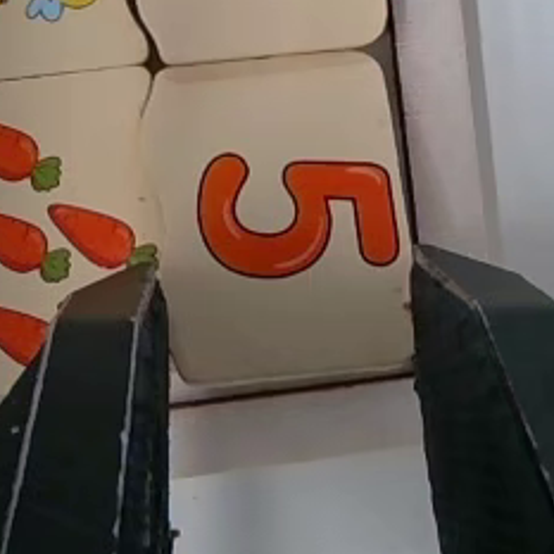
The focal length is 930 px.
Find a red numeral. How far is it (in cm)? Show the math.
Position in the image: (317, 184)
Edges: (298, 162), (298, 272)
Size in pixels = 272 - 162 = 110 px
Actual size ≈ 1.2 cm
Depth = focal length × actual size / size in pixels = 930 × 1.2 / 110 = 10.1 cm
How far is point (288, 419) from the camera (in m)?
0.110
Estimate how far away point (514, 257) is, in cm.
10.9
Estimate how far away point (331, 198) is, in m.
0.101
